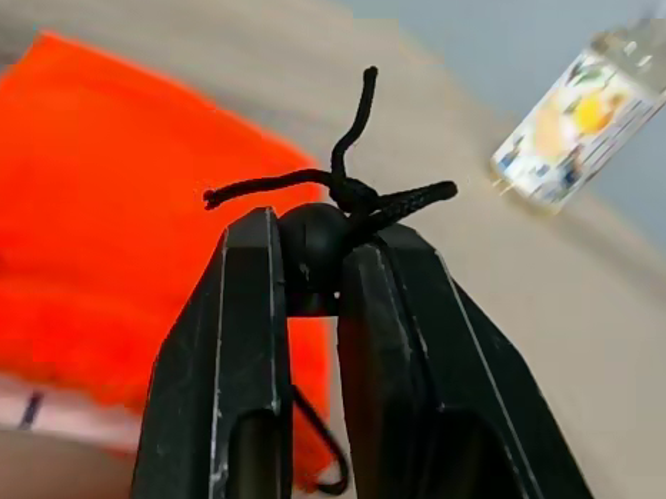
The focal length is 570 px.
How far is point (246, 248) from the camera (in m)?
0.080
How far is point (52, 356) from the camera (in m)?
0.142
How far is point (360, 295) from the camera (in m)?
0.074
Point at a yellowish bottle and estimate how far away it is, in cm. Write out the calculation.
Location: (622, 79)
Endpoints: (570, 66), (635, 131)
Apparent size = √((635 − 570)² + (131 − 66)²) = 92 px
True size ≈ 6.2 cm
Depth = focal length × true size ÷ apparent size = 570 × 6.2 ÷ 92 = 38.4 cm
